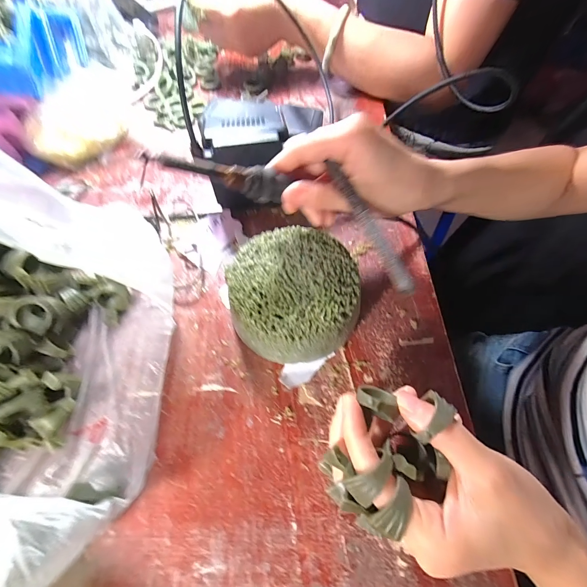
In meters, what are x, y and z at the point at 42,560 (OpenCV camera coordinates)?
(-0.110, 0.117, 0.128)

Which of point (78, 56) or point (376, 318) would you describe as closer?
point (376, 318)

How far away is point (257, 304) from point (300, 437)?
10.0 cm

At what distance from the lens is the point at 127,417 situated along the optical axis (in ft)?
0.716

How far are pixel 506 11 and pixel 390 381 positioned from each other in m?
0.453

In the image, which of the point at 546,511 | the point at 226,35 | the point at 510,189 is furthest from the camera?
the point at 226,35

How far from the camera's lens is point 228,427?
214mm

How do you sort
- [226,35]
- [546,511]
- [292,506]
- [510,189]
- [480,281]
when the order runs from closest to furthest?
1. [546,511]
2. [292,506]
3. [510,189]
4. [226,35]
5. [480,281]

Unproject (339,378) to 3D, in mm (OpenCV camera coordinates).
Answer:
(36, 66, 229)

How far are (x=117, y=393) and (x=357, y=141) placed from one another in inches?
9.88

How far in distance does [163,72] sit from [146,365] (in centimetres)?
42.6

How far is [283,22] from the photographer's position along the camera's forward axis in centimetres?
34.5

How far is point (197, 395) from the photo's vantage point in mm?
225

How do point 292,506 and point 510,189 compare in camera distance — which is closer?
point 292,506

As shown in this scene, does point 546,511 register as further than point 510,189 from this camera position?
No

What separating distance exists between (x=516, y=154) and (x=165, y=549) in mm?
414

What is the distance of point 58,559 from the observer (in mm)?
138

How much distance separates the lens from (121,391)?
22.8 cm

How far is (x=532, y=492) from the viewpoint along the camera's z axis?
0.141 metres

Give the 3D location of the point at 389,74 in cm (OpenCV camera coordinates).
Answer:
(12.2, -28.1, 37.4)

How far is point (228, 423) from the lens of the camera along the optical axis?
0.705 feet

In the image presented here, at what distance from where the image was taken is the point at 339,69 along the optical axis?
15.33 inches

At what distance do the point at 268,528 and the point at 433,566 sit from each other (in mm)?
98
